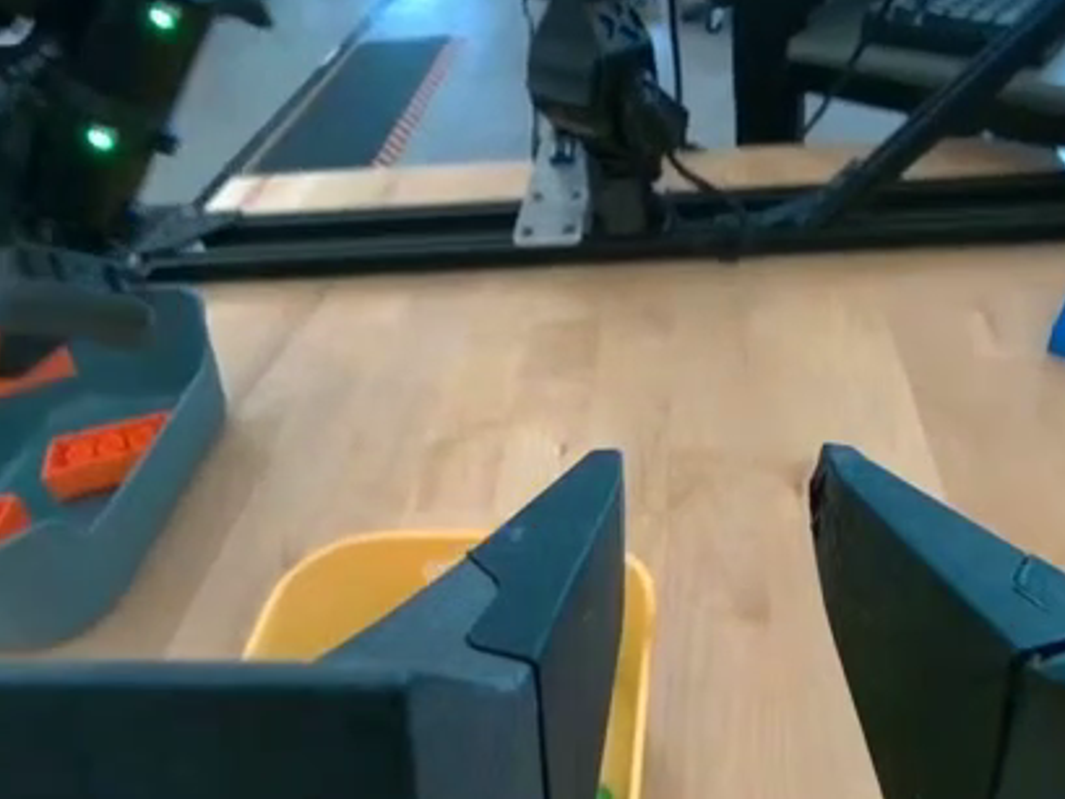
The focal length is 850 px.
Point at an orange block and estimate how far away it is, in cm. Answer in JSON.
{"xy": [95, 454], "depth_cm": 46.5}
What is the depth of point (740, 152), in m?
0.749
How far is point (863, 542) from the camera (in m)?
0.086
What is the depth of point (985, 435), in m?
0.466
